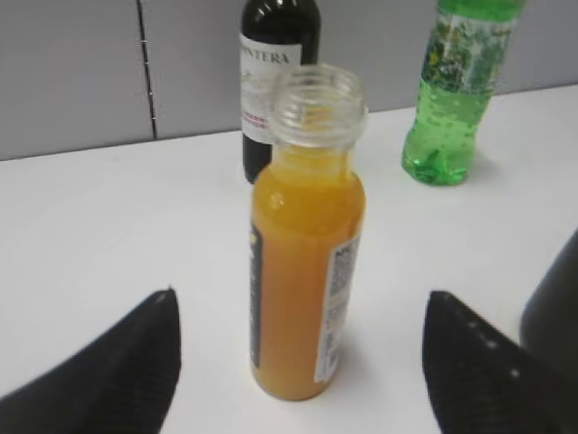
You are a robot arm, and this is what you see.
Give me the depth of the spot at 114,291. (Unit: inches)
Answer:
~13.5 inches
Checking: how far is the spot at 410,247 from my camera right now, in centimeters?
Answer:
~38.2 centimeters
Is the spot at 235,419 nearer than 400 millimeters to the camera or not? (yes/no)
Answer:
yes
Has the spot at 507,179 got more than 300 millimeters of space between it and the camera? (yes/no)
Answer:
yes
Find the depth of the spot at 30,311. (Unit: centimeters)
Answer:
~32.9 centimeters
